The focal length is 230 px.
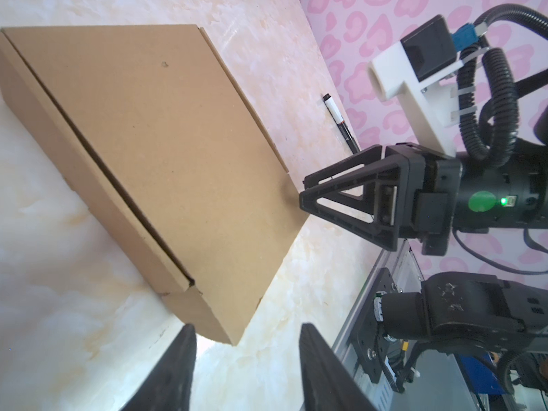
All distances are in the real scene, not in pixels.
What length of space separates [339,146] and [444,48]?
0.35m

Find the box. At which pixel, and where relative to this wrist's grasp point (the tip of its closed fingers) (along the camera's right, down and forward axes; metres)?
(158,160), offset (-0.060, -0.077, 0.043)

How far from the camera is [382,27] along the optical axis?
576 mm

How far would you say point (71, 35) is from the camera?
4.62 inches

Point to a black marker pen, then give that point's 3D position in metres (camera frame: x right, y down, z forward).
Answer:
(340, 121), at (0.141, -0.173, 0.526)

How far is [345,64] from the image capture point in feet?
2.09

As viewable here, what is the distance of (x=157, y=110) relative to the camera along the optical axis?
0.478 feet

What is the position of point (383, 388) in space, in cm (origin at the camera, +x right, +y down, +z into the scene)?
(15.4, 24.5, 34.9)

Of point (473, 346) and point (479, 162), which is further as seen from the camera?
point (473, 346)

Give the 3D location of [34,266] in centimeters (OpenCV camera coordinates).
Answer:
(-13.8, 3.3, 11.6)

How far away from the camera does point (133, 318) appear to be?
14.6 cm

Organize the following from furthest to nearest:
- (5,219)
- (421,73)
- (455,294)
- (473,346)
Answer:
(455,294) → (473,346) → (421,73) → (5,219)

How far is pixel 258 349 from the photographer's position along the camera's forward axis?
21.6 cm

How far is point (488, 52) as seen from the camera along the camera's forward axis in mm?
161

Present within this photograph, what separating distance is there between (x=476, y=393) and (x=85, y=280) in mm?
947

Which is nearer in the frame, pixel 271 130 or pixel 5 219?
pixel 5 219

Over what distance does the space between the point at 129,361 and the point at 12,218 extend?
107mm

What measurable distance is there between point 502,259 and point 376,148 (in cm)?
56.0

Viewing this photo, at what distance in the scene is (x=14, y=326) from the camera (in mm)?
105
